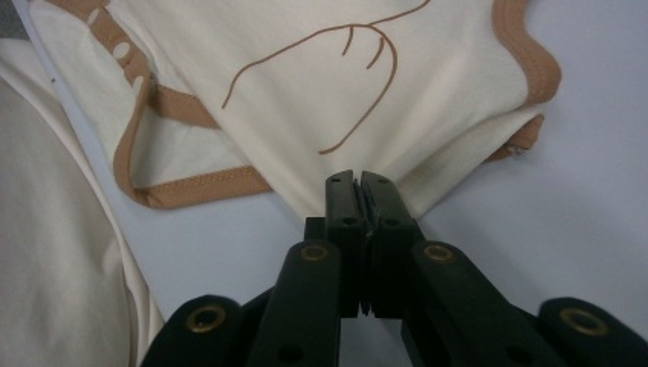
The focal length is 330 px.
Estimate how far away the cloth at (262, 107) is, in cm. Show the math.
Real size ≈ 18.0 cm
Opposite edges: (84, 107), (540, 107)
Size in pixels = 540 - 84 = 456 px
Depth = focal length * real size / size in pixels = 330 * 18.0 / 456 = 13.0 cm
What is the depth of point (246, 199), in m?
0.121
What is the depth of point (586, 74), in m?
0.125
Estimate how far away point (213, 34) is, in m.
0.153
